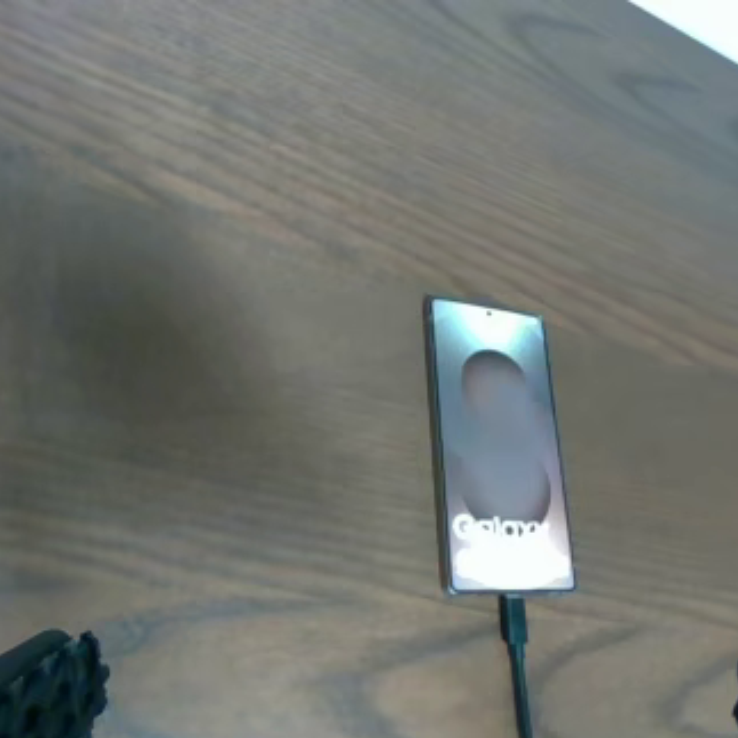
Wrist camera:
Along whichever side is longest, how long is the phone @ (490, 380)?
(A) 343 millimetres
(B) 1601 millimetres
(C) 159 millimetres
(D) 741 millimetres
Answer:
C
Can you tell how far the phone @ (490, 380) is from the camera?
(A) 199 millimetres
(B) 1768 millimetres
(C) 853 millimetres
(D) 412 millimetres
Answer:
D
